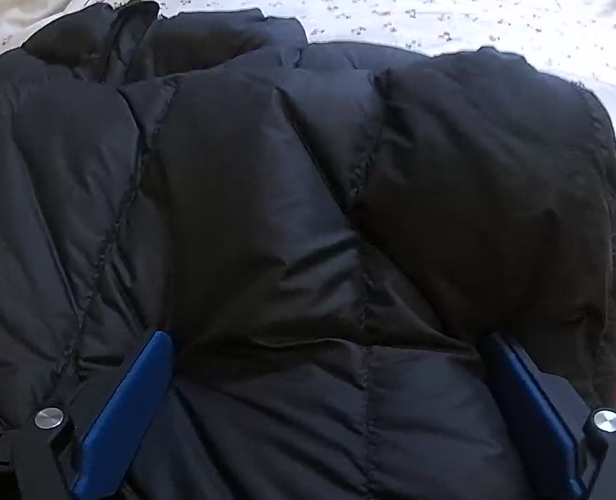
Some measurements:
Say whether the spot at pixel (179, 262) sits closer to the lens than the spot at pixel (378, 443) does. -> no
What depth would a depth sensor at the camera report for the spot at pixel (31, 38)? -> The camera is 248 mm from the spot at pixel (31, 38).
Range to the spot at pixel (417, 283)? -> 115 mm, roughly.
Which of the spot at pixel (497, 445) and the spot at pixel (56, 147) is at the front, depth-wise? -> The spot at pixel (497, 445), it seems.
Distance of the spot at pixel (498, 447) from the lens? -> I'd estimate 85 mm.
